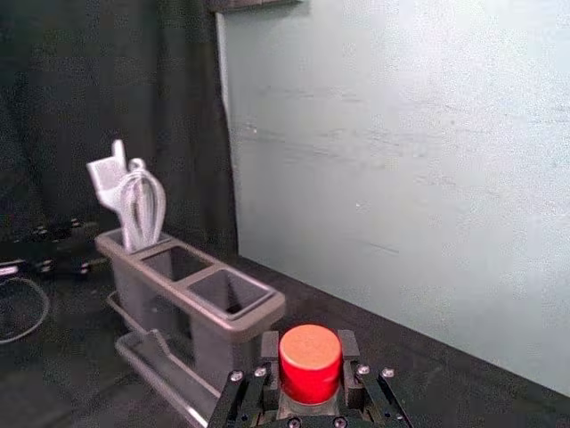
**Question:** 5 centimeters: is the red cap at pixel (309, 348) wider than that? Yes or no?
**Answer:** No

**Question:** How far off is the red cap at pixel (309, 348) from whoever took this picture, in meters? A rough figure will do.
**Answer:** It's about 0.14 meters away.

